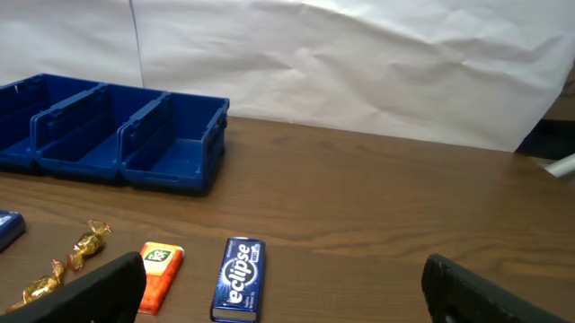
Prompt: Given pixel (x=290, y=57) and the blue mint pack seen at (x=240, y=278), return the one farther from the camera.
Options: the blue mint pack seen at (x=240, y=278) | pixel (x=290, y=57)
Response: pixel (x=290, y=57)

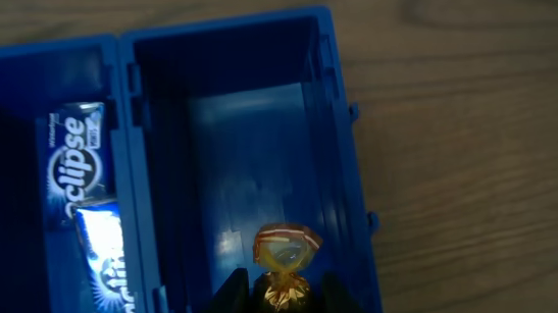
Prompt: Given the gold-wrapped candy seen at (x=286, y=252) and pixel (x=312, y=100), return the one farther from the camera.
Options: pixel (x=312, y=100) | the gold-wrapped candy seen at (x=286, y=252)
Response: pixel (x=312, y=100)

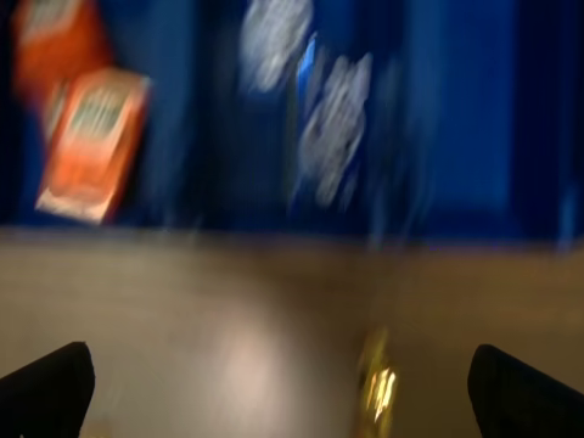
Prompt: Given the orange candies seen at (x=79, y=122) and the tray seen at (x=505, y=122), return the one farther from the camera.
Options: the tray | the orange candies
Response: the tray

